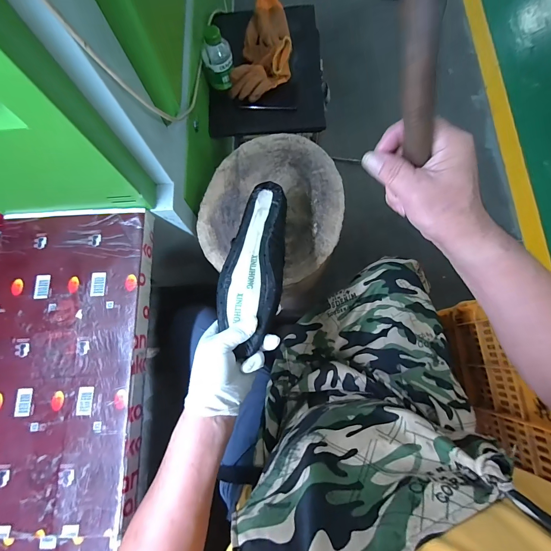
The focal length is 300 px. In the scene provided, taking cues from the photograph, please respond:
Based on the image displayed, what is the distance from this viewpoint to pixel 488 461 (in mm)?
213

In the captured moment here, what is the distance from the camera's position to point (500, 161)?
128.1 cm

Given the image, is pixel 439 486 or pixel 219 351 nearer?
pixel 439 486

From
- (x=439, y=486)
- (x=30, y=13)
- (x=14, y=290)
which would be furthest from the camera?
(x=14, y=290)

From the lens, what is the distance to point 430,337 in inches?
22.20

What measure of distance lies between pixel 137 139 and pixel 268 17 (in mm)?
648

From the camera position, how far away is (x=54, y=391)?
44.6 centimetres

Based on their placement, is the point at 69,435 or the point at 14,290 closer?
the point at 69,435

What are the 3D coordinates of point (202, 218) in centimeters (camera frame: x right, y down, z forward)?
(-14.3, -11.2, 59.2)

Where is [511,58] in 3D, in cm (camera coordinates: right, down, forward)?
(116.5, -106.9, 148.5)

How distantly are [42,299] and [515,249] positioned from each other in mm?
629

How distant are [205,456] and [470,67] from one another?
1831 mm

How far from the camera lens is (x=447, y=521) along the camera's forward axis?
0.204 metres

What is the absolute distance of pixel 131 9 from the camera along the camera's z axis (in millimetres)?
343

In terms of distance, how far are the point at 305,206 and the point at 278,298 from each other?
227 mm

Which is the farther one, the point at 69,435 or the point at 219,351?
the point at 69,435

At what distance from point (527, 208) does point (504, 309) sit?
1249mm

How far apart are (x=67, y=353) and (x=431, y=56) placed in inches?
22.15

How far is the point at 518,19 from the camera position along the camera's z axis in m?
1.420

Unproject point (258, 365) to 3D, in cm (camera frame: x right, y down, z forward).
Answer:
(-2.2, 11.8, 39.4)

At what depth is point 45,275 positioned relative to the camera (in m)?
0.495

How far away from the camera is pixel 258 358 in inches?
15.65

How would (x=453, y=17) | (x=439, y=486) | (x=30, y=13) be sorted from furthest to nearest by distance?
(x=453, y=17), (x=30, y=13), (x=439, y=486)
